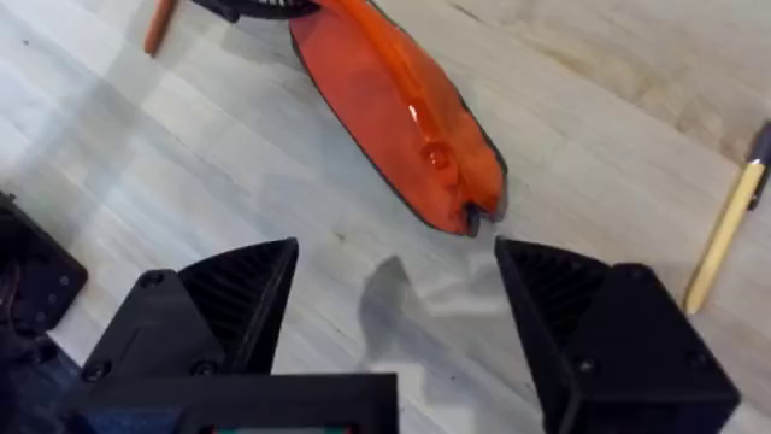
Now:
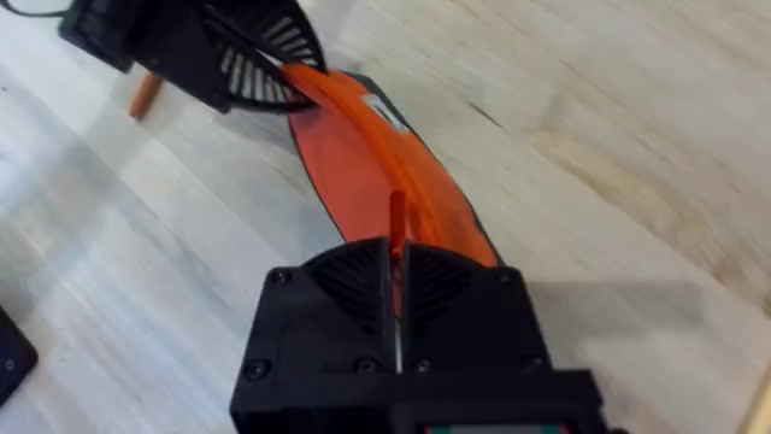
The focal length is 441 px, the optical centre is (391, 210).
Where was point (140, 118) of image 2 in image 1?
[154, 54]
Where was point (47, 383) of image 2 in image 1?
[99, 295]
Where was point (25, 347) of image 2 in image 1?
[76, 266]
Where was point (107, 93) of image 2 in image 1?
[123, 35]
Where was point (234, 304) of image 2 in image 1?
[256, 206]
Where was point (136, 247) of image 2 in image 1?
[164, 168]
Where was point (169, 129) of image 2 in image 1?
[181, 61]
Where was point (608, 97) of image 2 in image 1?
out of view
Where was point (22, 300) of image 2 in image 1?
[67, 227]
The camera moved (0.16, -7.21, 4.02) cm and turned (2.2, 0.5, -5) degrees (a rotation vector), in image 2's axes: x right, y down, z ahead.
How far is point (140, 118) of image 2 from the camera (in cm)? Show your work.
In image 1: (154, 54)
Lens distortion: small
Corrected for the turn = (154, 54) rotated by (-2.2, -0.5, 5) degrees = (166, 52)
Shift in y = 52 - 118 = -66 px
Pixels from centre = 52 - 210 = -158 px
Depth = (focal length * move down - pixels from centre * move ahead) / shift = (441 * (-7.21) - (-158) * 4.02) / (-66) = (-3179.61 - (-635.16)) / (-66) = -2544.45 / (-66) = 38.6 cm
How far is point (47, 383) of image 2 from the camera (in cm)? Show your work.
In image 1: (99, 295)
Lens distortion: small
Corrected for the turn = (99, 295) rotated by (-2.2, -0.5, 5) degrees = (84, 287)
Shift in y = 287 - 383 = -96 px
Pixels from centre = 287 - 210 = 77 px
Depth = (focal length * move down - pixels from centre * move ahead) / shift = (441 * (-7.21) - 77 * 4.02) / (-96) = (-3179.61 - 309.54) / (-96) = -3489.15 / (-96) = 36.3 cm
